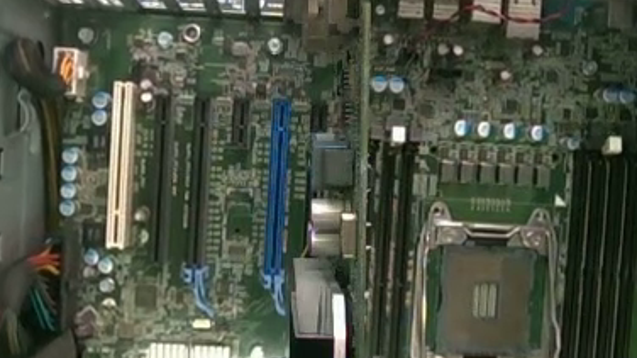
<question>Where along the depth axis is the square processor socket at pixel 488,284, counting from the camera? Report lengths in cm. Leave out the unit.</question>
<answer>36</answer>
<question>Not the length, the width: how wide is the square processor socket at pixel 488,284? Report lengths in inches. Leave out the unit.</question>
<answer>2</answer>
